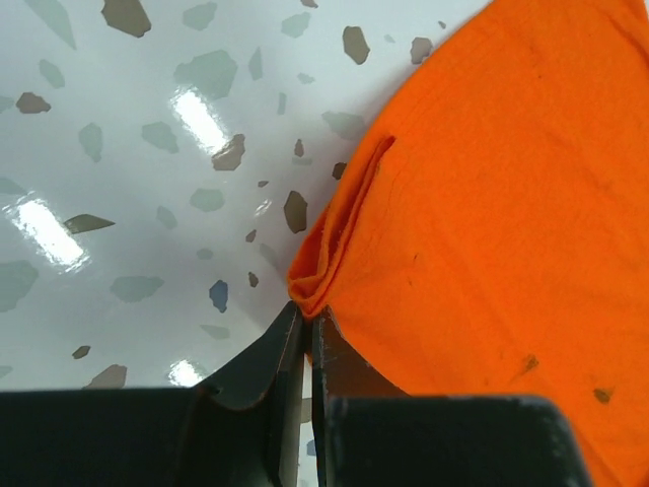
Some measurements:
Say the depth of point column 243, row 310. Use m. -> 0.197
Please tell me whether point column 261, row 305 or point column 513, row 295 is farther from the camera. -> point column 513, row 295
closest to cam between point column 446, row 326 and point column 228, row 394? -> point column 228, row 394
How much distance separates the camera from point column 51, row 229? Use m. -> 0.165
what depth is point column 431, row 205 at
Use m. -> 0.219
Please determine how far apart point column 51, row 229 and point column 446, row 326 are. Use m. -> 0.203
